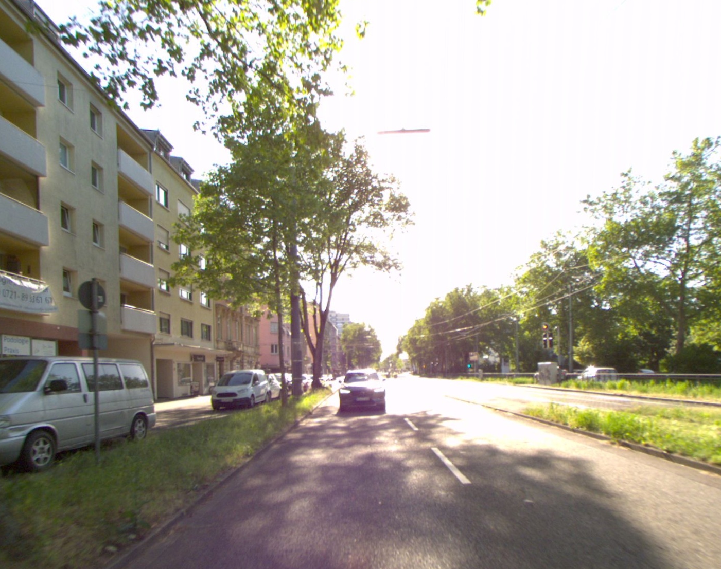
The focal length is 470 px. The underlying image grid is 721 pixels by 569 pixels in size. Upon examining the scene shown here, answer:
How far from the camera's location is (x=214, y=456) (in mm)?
7939

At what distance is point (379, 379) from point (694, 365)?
84.2 feet

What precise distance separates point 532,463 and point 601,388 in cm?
1979

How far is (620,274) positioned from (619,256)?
2.37m

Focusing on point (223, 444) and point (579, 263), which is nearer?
point (223, 444)

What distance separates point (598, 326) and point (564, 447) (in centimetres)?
4133

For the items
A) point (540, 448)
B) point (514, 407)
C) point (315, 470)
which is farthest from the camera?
point (514, 407)

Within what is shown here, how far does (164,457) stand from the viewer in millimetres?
7736

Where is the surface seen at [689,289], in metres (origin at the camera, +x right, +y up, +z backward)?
(24.14, -0.52, -35.17)

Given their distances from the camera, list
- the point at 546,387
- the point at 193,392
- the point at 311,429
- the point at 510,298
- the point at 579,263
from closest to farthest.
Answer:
the point at 311,429 < the point at 546,387 < the point at 193,392 < the point at 579,263 < the point at 510,298

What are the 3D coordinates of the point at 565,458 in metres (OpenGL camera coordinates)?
(3.64, -3.09, -7.90)

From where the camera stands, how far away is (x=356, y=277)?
38.2 metres

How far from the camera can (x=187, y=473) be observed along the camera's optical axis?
6509mm

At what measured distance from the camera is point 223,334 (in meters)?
41.8

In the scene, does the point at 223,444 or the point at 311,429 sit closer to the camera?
the point at 223,444

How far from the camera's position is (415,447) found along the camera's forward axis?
957 cm

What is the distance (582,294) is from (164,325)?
3916 cm

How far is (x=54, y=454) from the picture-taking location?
7.00 m

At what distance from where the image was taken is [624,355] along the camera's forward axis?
42530 millimetres

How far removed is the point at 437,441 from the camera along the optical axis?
33.4 feet

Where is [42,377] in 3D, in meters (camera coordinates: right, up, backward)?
(-5.05, -1.48, -7.27)

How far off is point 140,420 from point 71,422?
2.37 m

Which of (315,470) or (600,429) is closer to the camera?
(315,470)
